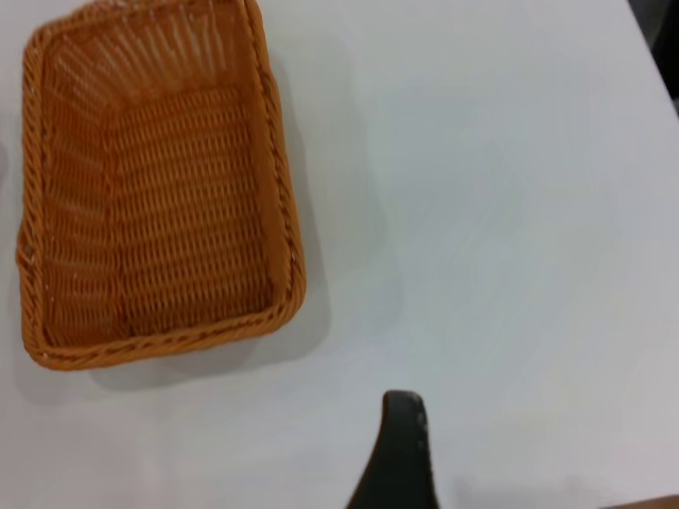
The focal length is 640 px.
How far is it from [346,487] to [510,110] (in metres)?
0.336

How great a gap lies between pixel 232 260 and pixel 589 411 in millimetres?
294

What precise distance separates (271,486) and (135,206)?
262 millimetres

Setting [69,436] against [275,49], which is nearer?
[69,436]

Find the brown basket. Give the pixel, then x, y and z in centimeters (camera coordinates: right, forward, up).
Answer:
(154, 180), at (-15.7, 56.8, 7.0)

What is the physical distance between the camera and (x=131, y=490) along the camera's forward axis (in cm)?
48.1

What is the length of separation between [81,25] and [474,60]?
339 millimetres

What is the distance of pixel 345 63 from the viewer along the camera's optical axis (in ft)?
1.942

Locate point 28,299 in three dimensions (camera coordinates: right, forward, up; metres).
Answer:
(-0.210, 0.447, -0.027)

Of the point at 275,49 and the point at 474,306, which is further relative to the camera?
the point at 275,49

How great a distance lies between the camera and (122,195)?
0.567 metres

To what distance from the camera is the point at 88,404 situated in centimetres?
50.7

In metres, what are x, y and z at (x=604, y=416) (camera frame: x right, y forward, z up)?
(0.191, 0.461, -0.110)

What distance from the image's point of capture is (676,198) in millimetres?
511

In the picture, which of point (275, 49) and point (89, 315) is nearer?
point (89, 315)

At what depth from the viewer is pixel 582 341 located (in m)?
0.480

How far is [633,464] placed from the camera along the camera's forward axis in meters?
0.447

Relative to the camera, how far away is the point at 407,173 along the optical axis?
1.788 feet
